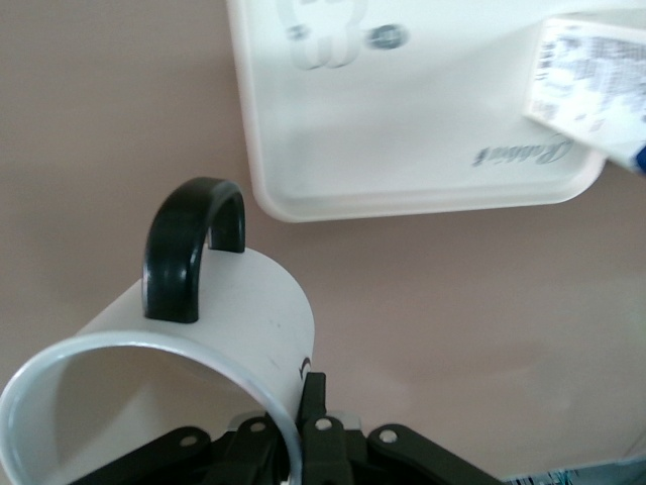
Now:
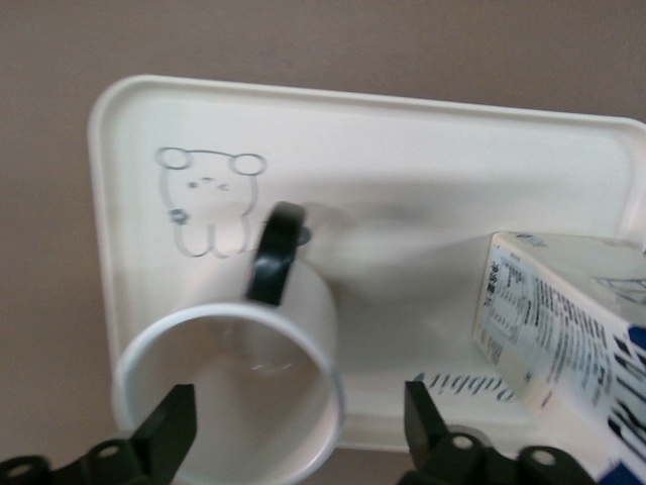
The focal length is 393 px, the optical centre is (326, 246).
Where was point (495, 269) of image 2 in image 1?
[550, 47]
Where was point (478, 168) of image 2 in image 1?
out of view
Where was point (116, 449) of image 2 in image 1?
on the gripper
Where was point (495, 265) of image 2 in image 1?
[549, 43]
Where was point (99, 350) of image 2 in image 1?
[235, 167]
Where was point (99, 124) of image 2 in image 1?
out of view
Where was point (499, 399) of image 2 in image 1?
[540, 162]
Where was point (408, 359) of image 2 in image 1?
[476, 137]
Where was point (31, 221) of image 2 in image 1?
[169, 56]
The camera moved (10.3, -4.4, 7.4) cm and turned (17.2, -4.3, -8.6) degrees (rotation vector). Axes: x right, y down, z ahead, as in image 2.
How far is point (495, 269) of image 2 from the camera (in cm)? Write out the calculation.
Match in image 1: (550, 47)
Lens distortion: small
With the camera's turn undone = (550, 47) rotated by (-17.2, 4.3, 8.6) degrees = (587, 208)
Parallax in x = 587 - 495 = 92 px
Pixels from centre = 587 - 326 = 261 px
Depth = (focal length · move right - pixels from centre · move ahead) / parallax = (393 · 10.3 - 261 · 7.4) / 92 = (4047.9 - 1931.4) / 92 = 2116.5 / 92 = 23.0 cm
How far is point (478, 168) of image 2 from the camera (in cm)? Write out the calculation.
Match in image 1: out of view, so can't triangulate
Estimated depth ≈ 21.9 cm
